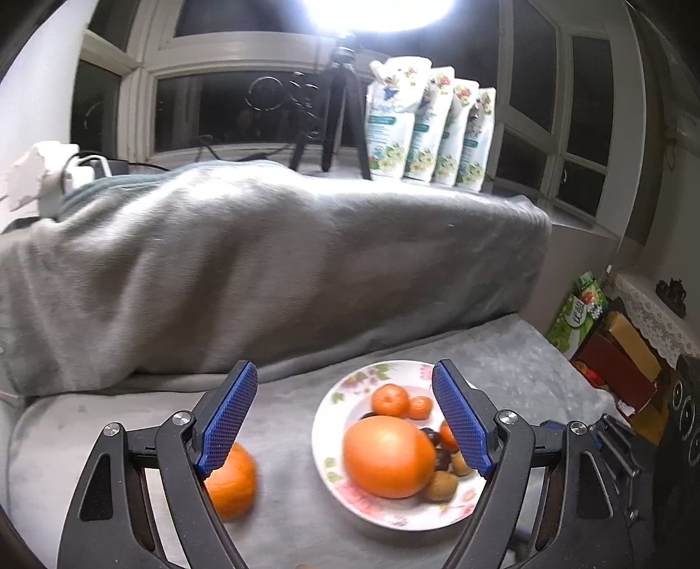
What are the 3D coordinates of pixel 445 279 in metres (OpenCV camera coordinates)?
(0.125, -0.014, 0.317)

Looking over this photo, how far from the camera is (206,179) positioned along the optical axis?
19.0cm

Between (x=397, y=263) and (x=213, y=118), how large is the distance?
2.964 ft

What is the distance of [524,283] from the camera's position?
0.400 m

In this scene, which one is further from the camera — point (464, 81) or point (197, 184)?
point (464, 81)

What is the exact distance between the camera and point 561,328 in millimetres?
609

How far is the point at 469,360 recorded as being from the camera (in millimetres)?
327

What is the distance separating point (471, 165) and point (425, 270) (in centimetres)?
32.1

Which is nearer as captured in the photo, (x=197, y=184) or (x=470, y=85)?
(x=197, y=184)

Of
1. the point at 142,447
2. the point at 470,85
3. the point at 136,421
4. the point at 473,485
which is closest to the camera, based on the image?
the point at 142,447

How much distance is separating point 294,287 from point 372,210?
98 millimetres

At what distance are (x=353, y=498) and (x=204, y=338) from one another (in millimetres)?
201

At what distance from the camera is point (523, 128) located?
1096 millimetres

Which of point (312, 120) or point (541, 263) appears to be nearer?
point (312, 120)

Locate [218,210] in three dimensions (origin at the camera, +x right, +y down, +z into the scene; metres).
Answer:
(-0.098, -0.062, 0.186)

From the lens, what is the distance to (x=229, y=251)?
8.04 inches

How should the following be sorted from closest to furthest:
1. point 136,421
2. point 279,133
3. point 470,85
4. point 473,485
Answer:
point 473,485 → point 136,421 → point 470,85 → point 279,133

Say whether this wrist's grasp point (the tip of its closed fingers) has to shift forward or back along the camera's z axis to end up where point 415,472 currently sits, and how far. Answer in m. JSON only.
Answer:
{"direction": "forward", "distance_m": 0.023}

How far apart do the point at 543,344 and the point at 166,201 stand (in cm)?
53.6

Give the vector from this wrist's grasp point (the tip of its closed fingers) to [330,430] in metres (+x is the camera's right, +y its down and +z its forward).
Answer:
(-0.012, 0.087, 0.080)

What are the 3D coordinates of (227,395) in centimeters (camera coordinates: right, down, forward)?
(-4.4, 4.0, 9.0)

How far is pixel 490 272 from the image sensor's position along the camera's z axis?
0.346 m

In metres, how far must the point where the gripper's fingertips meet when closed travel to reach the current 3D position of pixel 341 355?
0.191

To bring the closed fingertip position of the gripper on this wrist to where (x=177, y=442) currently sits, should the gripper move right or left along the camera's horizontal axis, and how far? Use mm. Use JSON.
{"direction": "left", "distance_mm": 50}

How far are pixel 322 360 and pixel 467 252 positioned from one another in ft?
0.722

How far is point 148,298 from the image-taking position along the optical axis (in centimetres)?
17.8

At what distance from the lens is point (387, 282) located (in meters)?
0.280
